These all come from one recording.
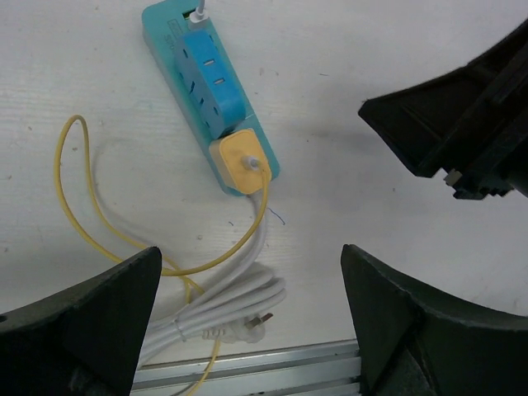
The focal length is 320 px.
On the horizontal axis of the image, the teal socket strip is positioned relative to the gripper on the left.
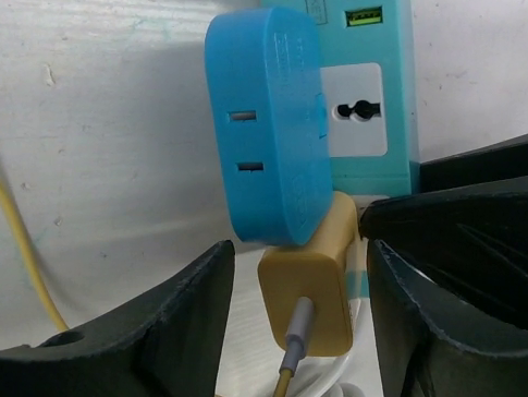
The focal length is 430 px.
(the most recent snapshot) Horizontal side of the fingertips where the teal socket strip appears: right
